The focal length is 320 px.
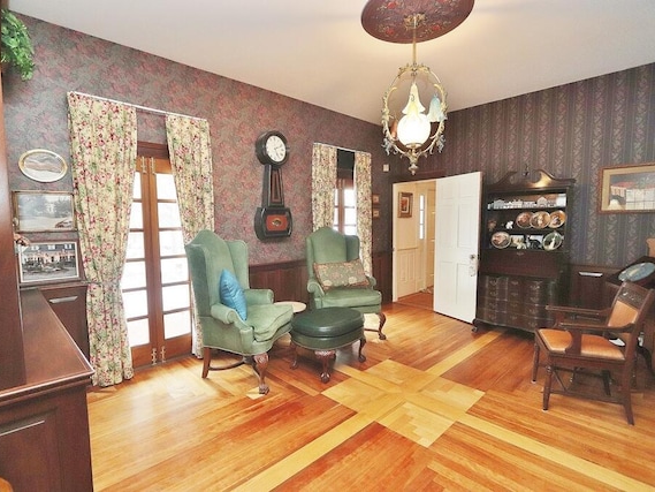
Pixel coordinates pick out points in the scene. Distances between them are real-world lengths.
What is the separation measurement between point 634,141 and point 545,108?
3.20ft

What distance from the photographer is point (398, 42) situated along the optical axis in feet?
8.55

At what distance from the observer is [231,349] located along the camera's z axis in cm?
274

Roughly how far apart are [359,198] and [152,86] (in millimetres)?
2932

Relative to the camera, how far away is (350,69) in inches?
136

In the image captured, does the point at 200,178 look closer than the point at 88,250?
No

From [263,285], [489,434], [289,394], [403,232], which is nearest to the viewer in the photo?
[489,434]

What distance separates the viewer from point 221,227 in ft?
11.5

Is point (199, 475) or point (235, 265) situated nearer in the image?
point (199, 475)

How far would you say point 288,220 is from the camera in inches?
156

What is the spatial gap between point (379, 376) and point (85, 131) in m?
3.23

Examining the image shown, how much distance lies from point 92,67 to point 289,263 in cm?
267

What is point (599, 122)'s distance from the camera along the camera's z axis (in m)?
3.68

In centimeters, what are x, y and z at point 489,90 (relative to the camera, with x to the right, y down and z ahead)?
(200, -192, 402)

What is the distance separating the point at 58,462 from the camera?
1.03 metres

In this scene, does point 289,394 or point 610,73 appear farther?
point 610,73

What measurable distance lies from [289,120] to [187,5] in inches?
70.5

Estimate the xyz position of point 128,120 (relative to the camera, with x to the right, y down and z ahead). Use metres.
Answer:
(-1.74, -1.09, 2.80)

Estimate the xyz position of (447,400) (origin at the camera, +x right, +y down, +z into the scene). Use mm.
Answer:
(933, 1206, 2544)

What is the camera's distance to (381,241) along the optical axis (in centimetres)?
543

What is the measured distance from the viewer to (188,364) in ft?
10.4

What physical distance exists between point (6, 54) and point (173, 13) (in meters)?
1.10

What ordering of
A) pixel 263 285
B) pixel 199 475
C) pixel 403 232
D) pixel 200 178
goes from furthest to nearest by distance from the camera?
pixel 403 232 → pixel 263 285 → pixel 200 178 → pixel 199 475
